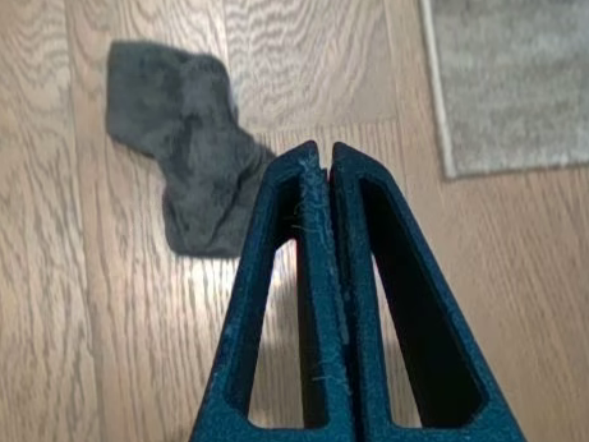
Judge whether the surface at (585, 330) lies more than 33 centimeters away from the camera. yes
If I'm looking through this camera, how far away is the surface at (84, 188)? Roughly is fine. 65 centimeters
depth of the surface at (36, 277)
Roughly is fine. 64 centimeters
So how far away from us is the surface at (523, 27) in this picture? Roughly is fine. 66 centimeters
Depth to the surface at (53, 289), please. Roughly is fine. 64 centimeters
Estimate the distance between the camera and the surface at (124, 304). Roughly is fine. 64 centimeters
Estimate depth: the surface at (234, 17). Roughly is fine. 66 centimeters
